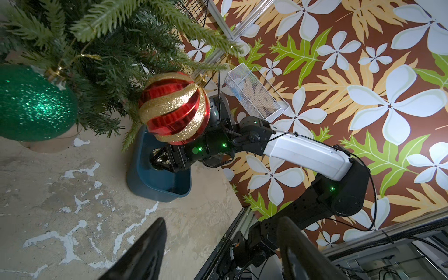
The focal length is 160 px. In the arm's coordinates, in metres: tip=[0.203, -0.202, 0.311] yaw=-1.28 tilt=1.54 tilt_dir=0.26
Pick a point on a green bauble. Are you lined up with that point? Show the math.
Green bauble: pixel (38, 108)
Going straight down, the gripper lands: below the image
Offset right in the image ≈ -0.131 m
Offset up in the image ≈ 0.054 m
Image right, in the arm's axes = (cos(yaw), sin(yaw)) = (cos(-1.28), sin(-1.28)) = (0.287, -0.958)
Image up, in the arm's axes = (-sin(yaw), cos(yaw)) = (0.958, 0.287)
Move = offset right × image right + offset up × image up = -0.131 × (0.287, -0.958) + 0.054 × (0.958, 0.287) = (0.014, 0.141) m
New position = tip + move = (0.203, -0.202) + (0.014, 0.141) = (0.217, -0.061) m
Length of the move = √(0.014² + 0.141²) = 0.142 m
Lined up (within 0.02 m)? 0.142 ≥ 0.02, so no
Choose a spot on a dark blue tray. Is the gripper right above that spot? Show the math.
Dark blue tray: pixel (165, 185)
Going straight down, the gripper lands: below the image
Offset right in the image ≈ 0.075 m
Offset up in the image ≈ 0.282 m
Image right, in the arm's axes = (cos(yaw), sin(yaw)) = (cos(-1.28), sin(-1.28)) = (0.287, -0.958)
Image up, in the arm's axes = (-sin(yaw), cos(yaw)) = (0.958, 0.287)
Move = offset right × image right + offset up × image up = 0.075 × (0.287, -0.958) + 0.282 × (0.958, 0.287) = (0.292, 0.009) m
New position = tip + move = (0.203, -0.202) + (0.292, 0.009) = (0.495, -0.193) m
Length of the move = √(0.292² + 0.009²) = 0.292 m
Lined up (within 0.02 m)? 0.292 ≥ 0.02, so no
